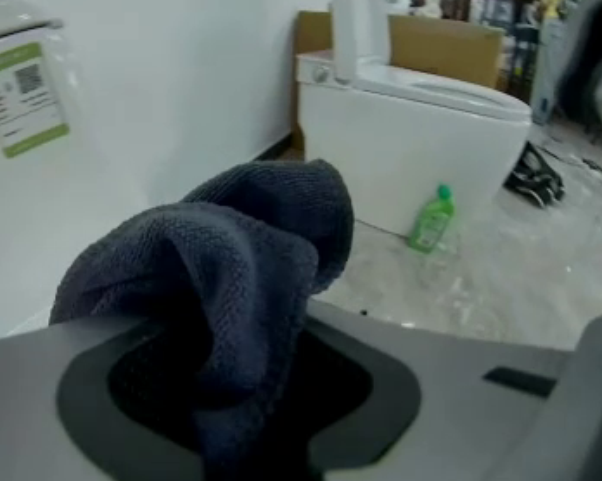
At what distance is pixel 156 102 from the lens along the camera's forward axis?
480mm

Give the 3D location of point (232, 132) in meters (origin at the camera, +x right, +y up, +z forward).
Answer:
(-0.219, 0.357, 0.792)

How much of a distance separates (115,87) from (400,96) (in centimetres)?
66.4

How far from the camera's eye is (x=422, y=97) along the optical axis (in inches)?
22.31

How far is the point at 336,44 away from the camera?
0.551m

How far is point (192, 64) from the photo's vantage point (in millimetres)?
520

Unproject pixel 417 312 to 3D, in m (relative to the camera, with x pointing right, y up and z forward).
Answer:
(0.306, -0.193, 0.702)

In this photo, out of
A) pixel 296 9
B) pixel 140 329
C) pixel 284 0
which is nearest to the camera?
pixel 140 329

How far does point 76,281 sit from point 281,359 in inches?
3.09

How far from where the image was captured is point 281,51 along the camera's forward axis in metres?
0.852

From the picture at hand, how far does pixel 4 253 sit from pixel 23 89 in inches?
4.74

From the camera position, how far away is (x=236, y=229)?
0.084m

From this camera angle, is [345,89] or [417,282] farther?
[417,282]

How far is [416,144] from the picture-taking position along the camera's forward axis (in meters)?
0.649

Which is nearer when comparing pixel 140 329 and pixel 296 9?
pixel 140 329

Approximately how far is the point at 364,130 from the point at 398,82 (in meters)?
0.160

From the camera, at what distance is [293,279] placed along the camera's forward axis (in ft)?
0.279

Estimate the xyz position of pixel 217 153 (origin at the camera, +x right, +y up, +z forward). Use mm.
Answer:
(-262, 274, 764)

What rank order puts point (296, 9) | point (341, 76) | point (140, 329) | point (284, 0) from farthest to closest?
point (296, 9), point (284, 0), point (341, 76), point (140, 329)

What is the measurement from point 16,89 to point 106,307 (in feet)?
0.536

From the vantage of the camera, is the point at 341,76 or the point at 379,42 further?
the point at 379,42

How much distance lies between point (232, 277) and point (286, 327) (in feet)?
0.076

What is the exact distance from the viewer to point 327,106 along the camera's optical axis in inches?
26.98
